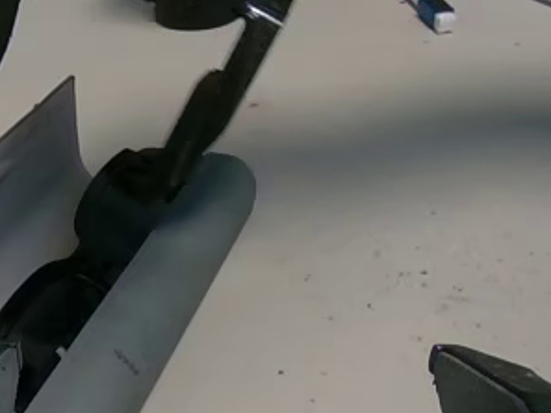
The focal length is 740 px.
Between the surface at (238, 267) and the surface at (333, 113), the one lying at greater depth is the surface at (333, 113).
Taking depth into account, the surface at (162, 102) and the surface at (357, 15) are 15.8cm apart.
The vector from the surface at (396, 41) to the surface at (28, 300) has a length of 29.8cm.
In this photo, of the surface at (195, 119) and the surface at (357, 15), the more distant one is the surface at (357, 15).
The camera is separated from the surface at (396, 41) by 45.1cm.
